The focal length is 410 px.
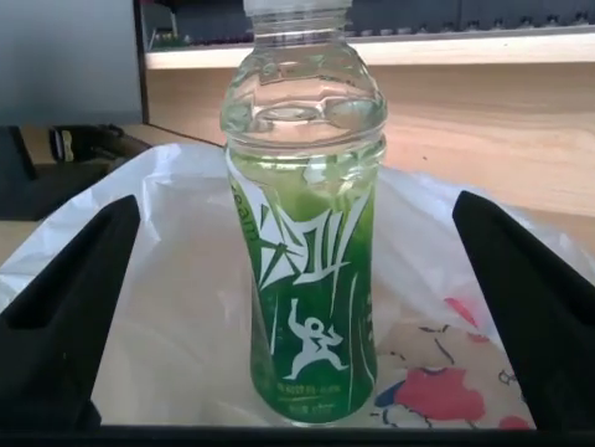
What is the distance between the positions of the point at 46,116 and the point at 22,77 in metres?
0.06

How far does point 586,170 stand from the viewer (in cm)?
43.9

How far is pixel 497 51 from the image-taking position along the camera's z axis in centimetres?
36.8

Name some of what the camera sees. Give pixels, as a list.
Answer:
- bottle (306,248)
- bag (185,273)

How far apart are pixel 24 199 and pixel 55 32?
23.3cm

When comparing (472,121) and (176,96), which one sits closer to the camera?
(472,121)

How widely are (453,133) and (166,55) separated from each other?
14.21 inches

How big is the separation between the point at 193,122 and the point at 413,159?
342 millimetres

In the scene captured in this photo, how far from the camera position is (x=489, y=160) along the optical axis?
1.559 ft

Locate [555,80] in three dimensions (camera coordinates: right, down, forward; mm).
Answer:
(257, -143, 417)

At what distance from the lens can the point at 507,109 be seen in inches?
17.55

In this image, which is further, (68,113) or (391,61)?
(68,113)

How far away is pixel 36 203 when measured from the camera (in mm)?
529

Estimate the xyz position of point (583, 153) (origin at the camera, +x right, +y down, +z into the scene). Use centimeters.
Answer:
(29.4, -7.3, 43.4)

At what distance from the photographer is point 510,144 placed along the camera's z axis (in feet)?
1.51

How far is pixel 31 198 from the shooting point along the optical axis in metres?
0.55

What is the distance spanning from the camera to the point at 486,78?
441mm

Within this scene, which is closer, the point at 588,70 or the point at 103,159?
the point at 588,70
